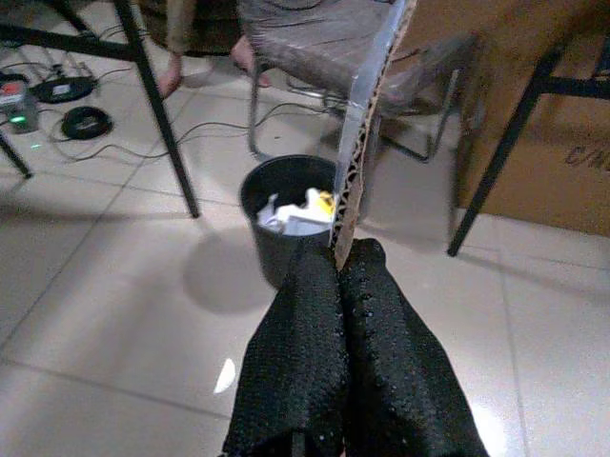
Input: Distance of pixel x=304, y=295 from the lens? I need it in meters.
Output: 0.067
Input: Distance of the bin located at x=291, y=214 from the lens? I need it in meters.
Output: 0.861
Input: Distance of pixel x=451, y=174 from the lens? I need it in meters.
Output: 1.184
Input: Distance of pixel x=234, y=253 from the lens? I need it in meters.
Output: 1.003
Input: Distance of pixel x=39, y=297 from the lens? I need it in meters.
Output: 0.927
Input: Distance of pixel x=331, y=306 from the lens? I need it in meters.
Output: 0.065
